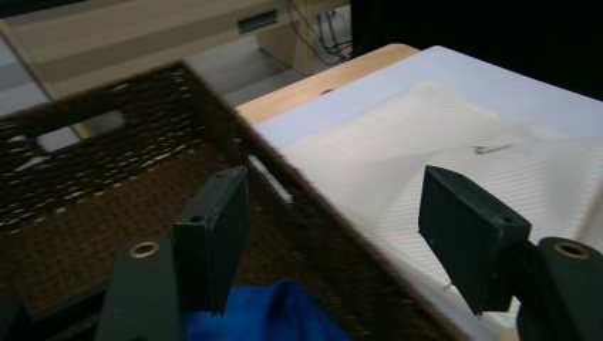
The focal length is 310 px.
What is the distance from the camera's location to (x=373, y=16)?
1396mm

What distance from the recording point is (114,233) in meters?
0.323

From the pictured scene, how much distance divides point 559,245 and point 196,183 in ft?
1.143

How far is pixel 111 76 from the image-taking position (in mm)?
1220

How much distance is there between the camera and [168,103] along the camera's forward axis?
1.193 feet

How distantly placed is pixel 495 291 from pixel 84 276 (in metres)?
0.340

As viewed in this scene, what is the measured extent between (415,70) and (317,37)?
1349mm

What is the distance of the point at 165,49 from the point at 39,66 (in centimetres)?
43.2

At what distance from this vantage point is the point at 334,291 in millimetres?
252

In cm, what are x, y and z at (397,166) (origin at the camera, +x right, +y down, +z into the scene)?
(11.4, -0.5, 36.7)

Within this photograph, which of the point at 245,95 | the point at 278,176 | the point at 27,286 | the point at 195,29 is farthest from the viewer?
the point at 245,95

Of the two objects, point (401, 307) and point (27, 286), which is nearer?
point (401, 307)

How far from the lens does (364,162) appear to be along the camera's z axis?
1.232 feet

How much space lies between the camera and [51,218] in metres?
0.343

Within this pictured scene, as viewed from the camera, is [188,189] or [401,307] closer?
[401,307]

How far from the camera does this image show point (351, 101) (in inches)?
18.61

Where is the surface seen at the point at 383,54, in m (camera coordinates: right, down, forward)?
(0.160, -0.228, 0.603)

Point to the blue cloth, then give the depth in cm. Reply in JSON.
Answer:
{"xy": [263, 316], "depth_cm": 21.8}
